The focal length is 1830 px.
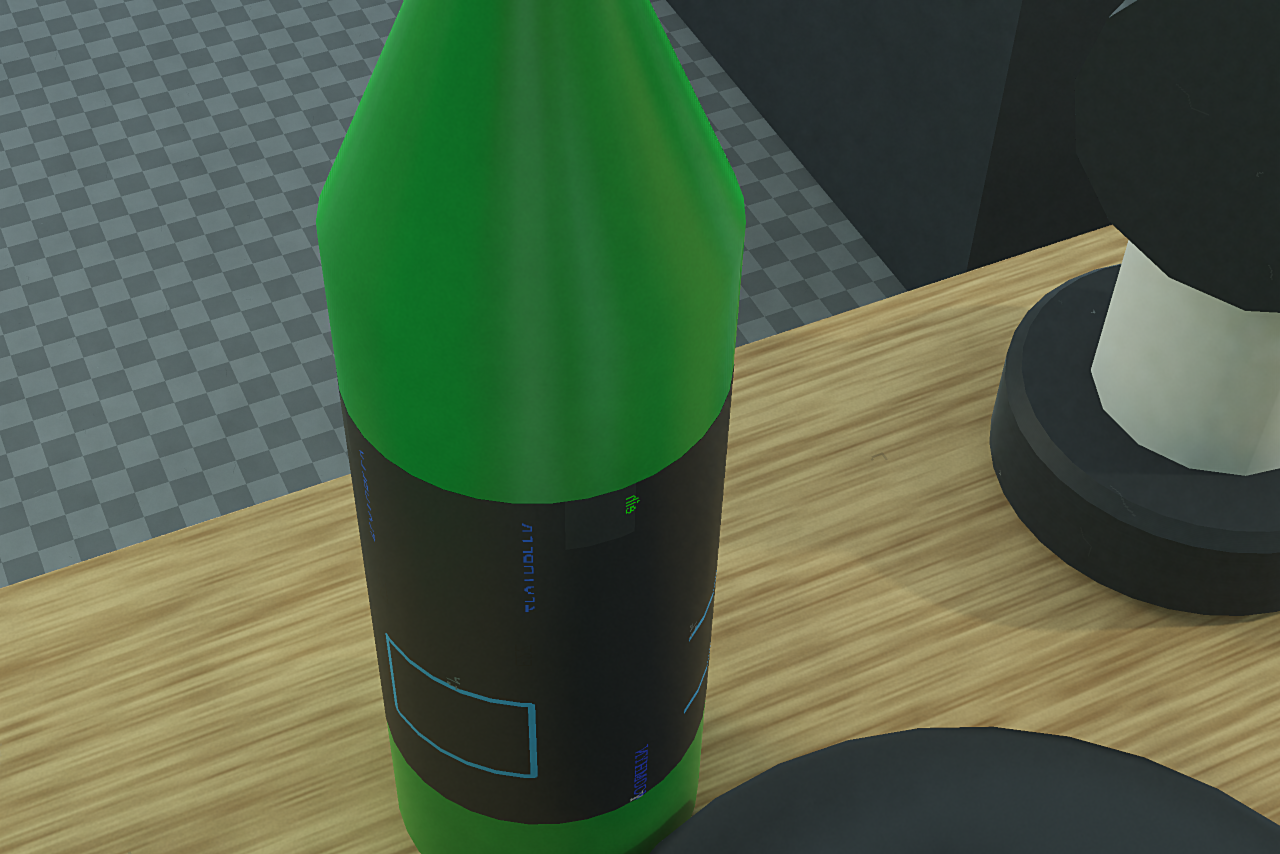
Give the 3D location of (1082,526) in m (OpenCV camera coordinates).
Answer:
(0.119, 0.027, 0.492)

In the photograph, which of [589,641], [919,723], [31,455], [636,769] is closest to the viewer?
[589,641]

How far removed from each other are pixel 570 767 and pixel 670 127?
15.4 cm

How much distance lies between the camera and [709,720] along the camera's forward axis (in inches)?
18.60

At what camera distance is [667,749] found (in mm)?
406

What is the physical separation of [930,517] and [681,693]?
149 mm

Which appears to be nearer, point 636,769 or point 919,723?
point 636,769

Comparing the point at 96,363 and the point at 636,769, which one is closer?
the point at 636,769

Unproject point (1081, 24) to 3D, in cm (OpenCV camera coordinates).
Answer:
(30.8, -28.1, 127.5)

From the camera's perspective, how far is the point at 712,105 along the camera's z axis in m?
1.683

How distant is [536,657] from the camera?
14.14 inches

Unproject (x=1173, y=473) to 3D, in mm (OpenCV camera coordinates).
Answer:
(142, 12, 487)

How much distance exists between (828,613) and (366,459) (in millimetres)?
193

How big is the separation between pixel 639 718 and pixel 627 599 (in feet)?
0.145

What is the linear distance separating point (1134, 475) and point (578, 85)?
0.844 ft

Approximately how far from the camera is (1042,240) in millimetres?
1430

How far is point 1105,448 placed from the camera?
0.493m

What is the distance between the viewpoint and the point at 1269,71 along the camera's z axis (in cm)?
38.7

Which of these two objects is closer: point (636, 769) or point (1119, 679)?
point (636, 769)

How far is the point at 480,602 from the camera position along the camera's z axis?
0.348 m

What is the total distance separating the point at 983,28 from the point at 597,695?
3.298 feet

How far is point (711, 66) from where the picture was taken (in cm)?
172.4

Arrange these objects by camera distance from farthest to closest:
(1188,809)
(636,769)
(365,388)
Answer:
(1188,809)
(636,769)
(365,388)
